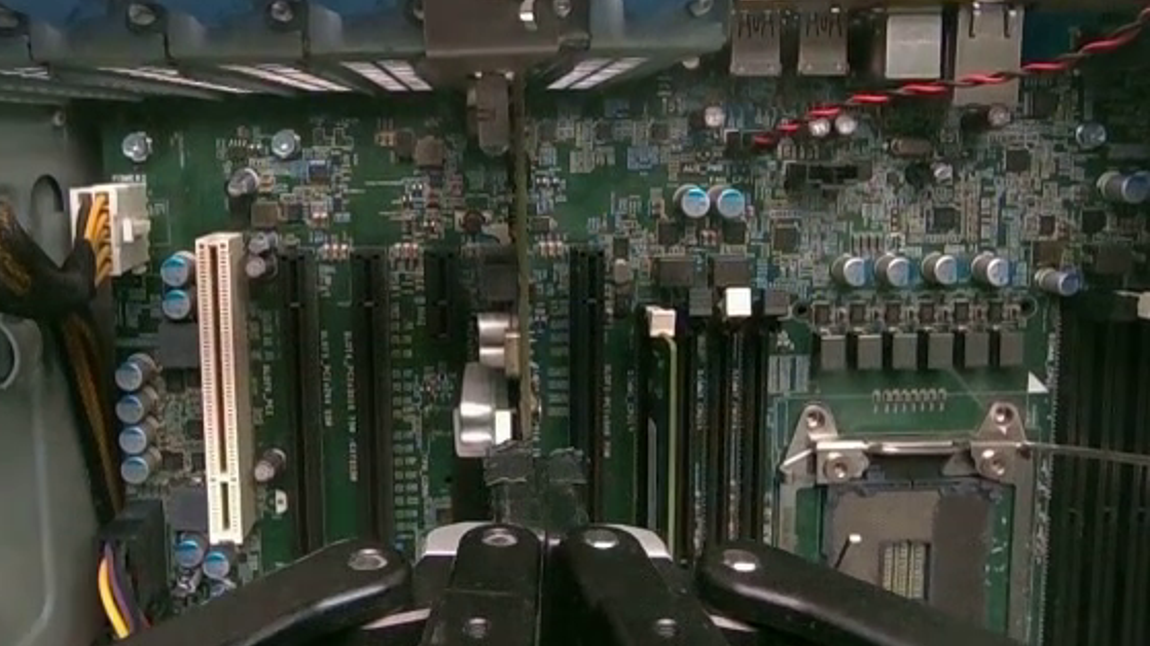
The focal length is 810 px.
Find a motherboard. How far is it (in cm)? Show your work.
Pixel: (764, 315)
Opposite edges: (115, 295), (1061, 332)
Apparent size = √((1061 − 115)² + (332 − 295)²) = 947 px
Physical size ≈ 27.5 cm
Depth = focal length × physical size / apparent size = 810 × 27.5 / 947 = 23.5 cm
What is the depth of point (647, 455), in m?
0.233
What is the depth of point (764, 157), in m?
0.229
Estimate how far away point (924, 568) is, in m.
0.239
